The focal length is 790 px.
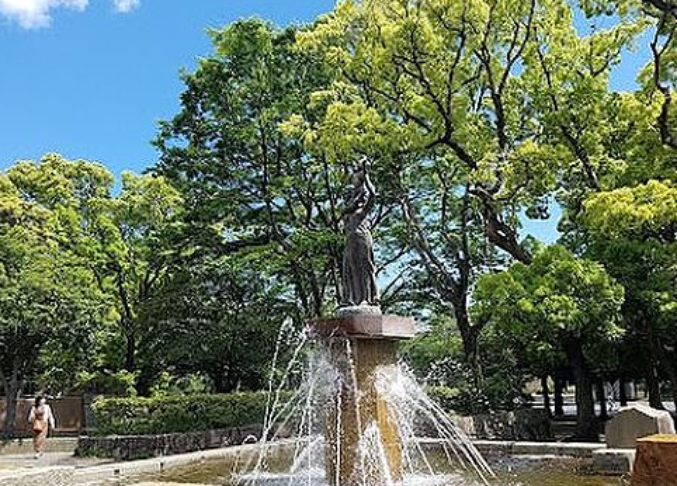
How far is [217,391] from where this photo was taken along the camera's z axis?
28058 millimetres

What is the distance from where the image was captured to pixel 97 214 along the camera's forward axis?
3074 centimetres

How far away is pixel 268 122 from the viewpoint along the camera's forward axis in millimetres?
26007

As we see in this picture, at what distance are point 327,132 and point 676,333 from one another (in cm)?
1031

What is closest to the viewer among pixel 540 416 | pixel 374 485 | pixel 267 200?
pixel 374 485

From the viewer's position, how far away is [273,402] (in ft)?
75.8

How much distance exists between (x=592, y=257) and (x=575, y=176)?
93.5 inches

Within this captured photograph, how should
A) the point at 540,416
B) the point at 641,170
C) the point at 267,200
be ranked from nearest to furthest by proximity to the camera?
1. the point at 641,170
2. the point at 540,416
3. the point at 267,200

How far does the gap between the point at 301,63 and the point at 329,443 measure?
18424 millimetres

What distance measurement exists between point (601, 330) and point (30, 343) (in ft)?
60.9

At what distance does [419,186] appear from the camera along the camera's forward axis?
27.0 meters

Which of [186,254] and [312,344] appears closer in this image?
[312,344]

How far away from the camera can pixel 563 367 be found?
28.9 meters

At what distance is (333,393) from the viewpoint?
10652mm

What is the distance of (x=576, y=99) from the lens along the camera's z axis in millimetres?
20067

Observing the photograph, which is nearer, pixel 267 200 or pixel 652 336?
pixel 652 336

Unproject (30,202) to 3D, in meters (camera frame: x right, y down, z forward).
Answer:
(-13.32, -1.73, 33.90)

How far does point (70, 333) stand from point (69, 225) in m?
7.54

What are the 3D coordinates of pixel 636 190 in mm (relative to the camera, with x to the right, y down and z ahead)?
(6171, -1087, 16422)

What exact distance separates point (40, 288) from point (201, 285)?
5.25m

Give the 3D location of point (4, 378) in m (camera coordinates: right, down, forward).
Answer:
(-11.45, 4.65, 26.77)

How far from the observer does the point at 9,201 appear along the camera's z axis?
32180 millimetres
